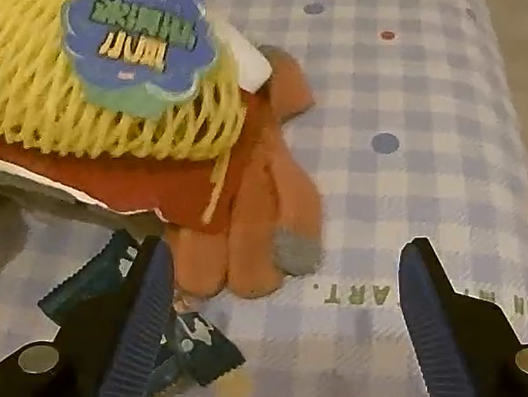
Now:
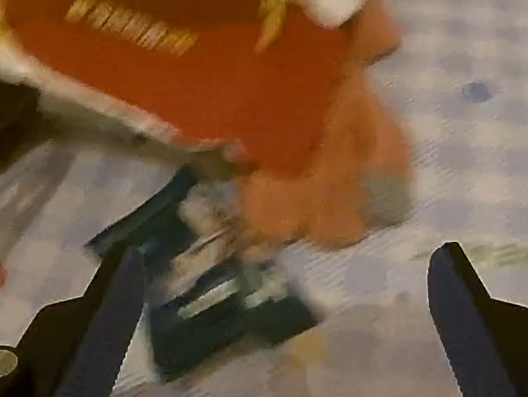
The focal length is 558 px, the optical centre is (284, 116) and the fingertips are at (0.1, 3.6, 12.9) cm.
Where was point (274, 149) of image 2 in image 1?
[197, 211]
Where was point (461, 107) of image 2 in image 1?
[368, 160]
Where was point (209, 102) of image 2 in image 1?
[137, 174]
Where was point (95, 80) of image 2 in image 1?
[37, 161]
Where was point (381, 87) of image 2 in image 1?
[294, 145]
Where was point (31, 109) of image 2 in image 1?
out of view
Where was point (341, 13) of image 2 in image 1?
[257, 78]
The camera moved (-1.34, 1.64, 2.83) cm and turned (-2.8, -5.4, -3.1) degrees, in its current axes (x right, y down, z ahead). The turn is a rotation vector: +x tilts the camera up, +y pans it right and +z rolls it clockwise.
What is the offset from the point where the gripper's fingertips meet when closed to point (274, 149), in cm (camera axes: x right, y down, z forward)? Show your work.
Same point in image 1: (197, 211)
Lens distortion: too large to triangulate
Estimated depth: about 21.1 cm
Right of the camera = (x - centre x) * depth / focal length = (274 - 284) * 21.1 / 558 = -0.4 cm
Down from the camera = (y - centre y) * depth / focal length = (149 - 116) * 21.1 / 558 = 1.2 cm
Offset = (right, down, depth) - fingertips = (-0.4, 1.2, 21.1) - (0.1, 3.6, 12.9) = (-0.5, -2.4, 8.2) cm
Is that point where the fingertips would close? no
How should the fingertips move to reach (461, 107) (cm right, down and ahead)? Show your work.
Same point in image 1: (368, 160)
Lens distortion: too large to triangulate
Estimated depth: about 25.1 cm
Right of the camera: about 8.3 cm
Down from the camera: about -0.4 cm
Offset = (right, down, depth) - fingertips = (8.3, -0.4, 25.1) - (0.1, 3.6, 12.9) = (8.2, -4.0, 12.2) cm
Is that point where the fingertips would close? no
